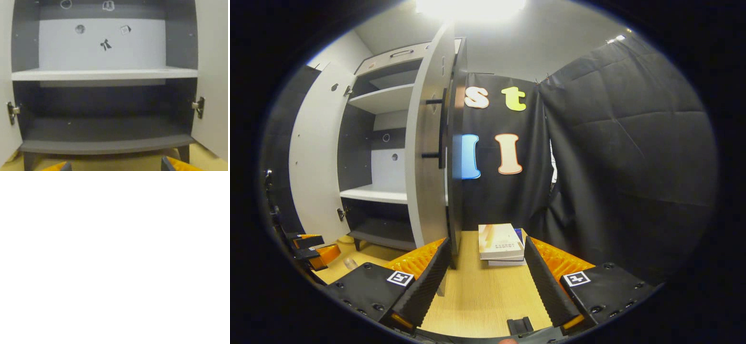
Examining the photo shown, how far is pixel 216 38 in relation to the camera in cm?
33.7

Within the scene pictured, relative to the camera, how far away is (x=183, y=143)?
439 millimetres

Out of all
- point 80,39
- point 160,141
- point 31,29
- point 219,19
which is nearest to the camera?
point 219,19

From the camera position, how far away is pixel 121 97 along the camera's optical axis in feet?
2.222

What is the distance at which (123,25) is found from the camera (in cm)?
66.5

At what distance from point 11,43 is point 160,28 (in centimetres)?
55.8

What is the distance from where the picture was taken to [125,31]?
2.202 feet

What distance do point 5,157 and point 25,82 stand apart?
25.5 centimetres

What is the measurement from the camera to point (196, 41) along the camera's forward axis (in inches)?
17.52

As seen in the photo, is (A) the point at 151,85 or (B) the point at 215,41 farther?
(A) the point at 151,85

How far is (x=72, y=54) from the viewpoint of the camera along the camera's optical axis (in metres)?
0.671

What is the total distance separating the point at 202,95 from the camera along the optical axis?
0.407 m

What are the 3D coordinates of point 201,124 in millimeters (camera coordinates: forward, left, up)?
(412, -223, -118)

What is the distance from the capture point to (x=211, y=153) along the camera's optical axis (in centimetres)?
51.0

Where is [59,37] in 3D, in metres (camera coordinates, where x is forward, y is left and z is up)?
(0.651, 0.214, 0.212)

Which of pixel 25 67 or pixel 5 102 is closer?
pixel 5 102

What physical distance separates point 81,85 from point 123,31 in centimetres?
28.7

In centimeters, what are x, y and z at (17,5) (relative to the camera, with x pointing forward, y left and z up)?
(41.1, 27.9, 25.6)

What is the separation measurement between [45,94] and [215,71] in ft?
1.871

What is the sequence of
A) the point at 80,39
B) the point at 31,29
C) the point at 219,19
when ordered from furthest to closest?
1. the point at 80,39
2. the point at 31,29
3. the point at 219,19

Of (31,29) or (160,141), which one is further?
(31,29)

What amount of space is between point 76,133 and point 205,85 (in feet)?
1.267

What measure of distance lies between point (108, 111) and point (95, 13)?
0.434m
